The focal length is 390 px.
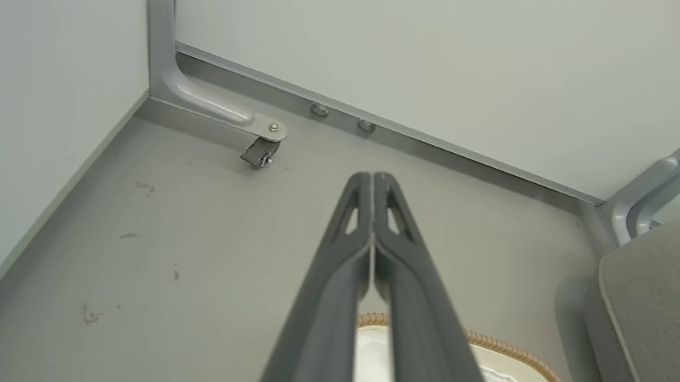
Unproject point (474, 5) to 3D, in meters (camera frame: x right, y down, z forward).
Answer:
(0.200, -0.275, 0.542)

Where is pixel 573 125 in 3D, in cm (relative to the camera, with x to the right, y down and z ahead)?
(43.2, -12.1, 67.9)

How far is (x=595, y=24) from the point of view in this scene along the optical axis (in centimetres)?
53.6

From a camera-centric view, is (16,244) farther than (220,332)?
No

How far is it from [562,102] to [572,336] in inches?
16.13

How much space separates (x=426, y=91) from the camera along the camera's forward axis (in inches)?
26.21

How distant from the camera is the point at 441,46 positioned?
1.958 feet

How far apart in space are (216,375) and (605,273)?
0.585m

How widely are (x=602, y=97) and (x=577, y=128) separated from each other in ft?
0.238

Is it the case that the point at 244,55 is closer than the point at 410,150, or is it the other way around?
the point at 244,55

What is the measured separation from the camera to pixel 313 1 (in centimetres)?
57.0

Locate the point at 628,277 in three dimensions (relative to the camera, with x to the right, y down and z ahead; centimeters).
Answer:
(42.8, 13.0, 55.0)

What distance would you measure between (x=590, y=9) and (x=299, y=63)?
461 millimetres

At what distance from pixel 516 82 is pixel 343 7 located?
31.6 cm

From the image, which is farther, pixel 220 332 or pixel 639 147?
pixel 639 147

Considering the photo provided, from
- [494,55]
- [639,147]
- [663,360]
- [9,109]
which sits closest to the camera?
[9,109]

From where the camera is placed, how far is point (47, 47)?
322mm

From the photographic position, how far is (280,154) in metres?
0.687

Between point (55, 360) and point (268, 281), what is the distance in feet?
0.795

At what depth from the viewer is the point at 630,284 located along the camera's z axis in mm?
542

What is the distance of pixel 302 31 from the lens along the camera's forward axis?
0.608m

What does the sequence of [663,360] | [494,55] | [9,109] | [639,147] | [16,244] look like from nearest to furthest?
[9,109] < [16,244] < [663,360] < [494,55] < [639,147]

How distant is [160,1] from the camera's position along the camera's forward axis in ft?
1.495
